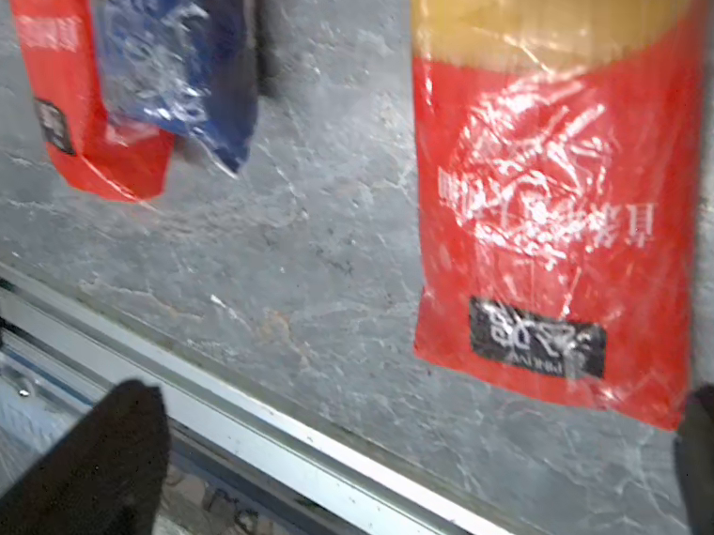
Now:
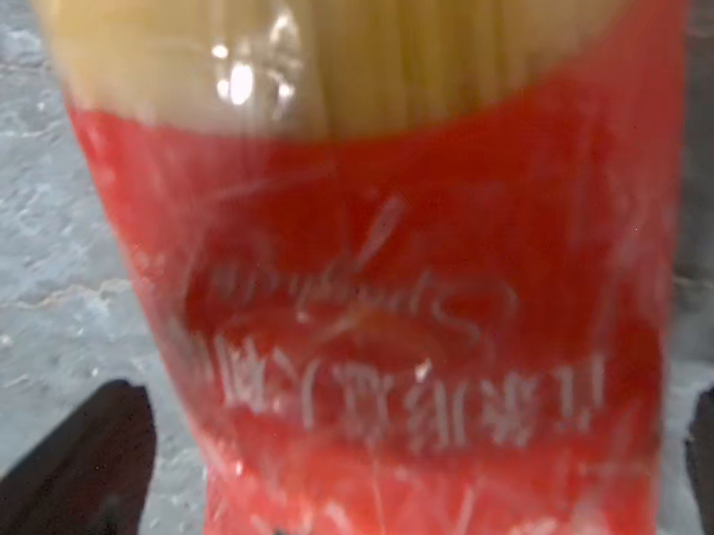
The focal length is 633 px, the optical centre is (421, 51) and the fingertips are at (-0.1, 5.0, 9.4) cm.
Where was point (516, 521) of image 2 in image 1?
[602, 299]
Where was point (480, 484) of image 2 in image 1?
[585, 267]
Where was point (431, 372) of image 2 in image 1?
[567, 198]
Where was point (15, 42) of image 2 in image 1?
[362, 36]
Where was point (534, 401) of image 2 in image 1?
[616, 221]
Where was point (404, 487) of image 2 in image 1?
[546, 264]
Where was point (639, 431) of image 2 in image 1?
[673, 263]
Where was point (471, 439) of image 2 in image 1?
[583, 237]
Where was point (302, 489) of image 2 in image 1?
[492, 268]
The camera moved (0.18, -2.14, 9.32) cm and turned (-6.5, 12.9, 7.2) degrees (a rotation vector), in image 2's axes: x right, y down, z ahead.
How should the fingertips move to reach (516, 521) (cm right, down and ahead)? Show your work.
Same point in image 1: (602, 299)
Lens distortion: small
Without the rotation = (602, 299) rotated by (6.5, -12.9, -7.2) degrees = (474, 197)
Shift in y = 197 - 521 = -324 px
Pixels from centre = 197 - 51 = 146 px
Depth = (focal length · move down - pixels from centre · move ahead) / shift = (633 · (-2.14) - 146 · 9.32) / (-324) = (-1354.62 - 1360.72) / (-324) = -2715.34 / (-324) = 8.4 cm
Right of the camera ≈ 1.3 cm
Down from the camera ≈ 5.8 cm
From the fingertips = (right, down, depth) - fingertips = (1.3, 5.8, 8.4) - (-0.1, 5.0, 9.4) = (1.4, 0.8, -1.0) cm
If I closed now, would that point be between the fingertips? yes
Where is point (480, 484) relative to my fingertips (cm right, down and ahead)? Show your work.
Same point in image 1: (585, 267)
Lens distortion: small
Without the rotation = (585, 267) rotated by (6.5, -12.9, -7.2) degrees = (456, 171)
Shift in y = 171 - 484 = -313 px
Pixels from centre = 171 - 51 = 120 px
Depth = (focal length · move down - pixels from centre · move ahead) / shift = (633 · (-2.14) - 120 · 9.32) / (-313) = (-1354.62 - 1118.4) / (-313) = -2473.02 / (-313) = 7.9 cm
Right of the camera ≈ 0.8 cm
Down from the camera ≈ 5.1 cm
From the fingertips = (right, down, depth) - fingertips = (0.8, 5.1, 7.9) - (-0.1, 5.0, 9.4) = (0.9, 0.1, -1.5) cm
If I closed now, would that point be between the fingertips? yes
